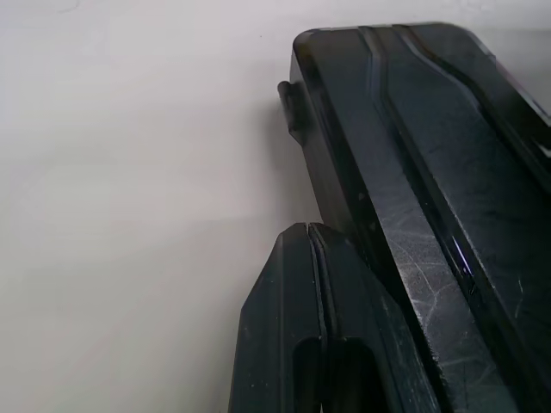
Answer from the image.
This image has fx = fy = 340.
Question: does the lid at [430, 171] sit further than 0.047 meters away from the lens
a: Yes b: No
Answer: a

Question: Using depth, how far is the point at [353, 192] from the lid at [430, 171]?
Answer: 0.022 meters

Question: closer one? the point at [281, 152] / the point at [303, 255]
a: the point at [281, 152] b: the point at [303, 255]
Answer: b

Question: I want to know how far the point at [485, 72] is from the camera.
a: 0.253 meters b: 0.057 meters c: 0.121 meters d: 0.529 meters
Answer: c

